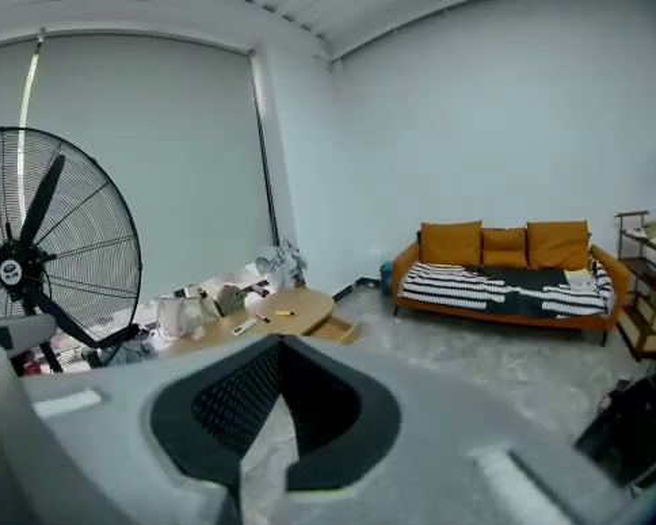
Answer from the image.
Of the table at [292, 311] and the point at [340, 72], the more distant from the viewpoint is the point at [340, 72].
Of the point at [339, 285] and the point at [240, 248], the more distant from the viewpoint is the point at [339, 285].
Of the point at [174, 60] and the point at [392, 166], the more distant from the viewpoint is the point at [392, 166].
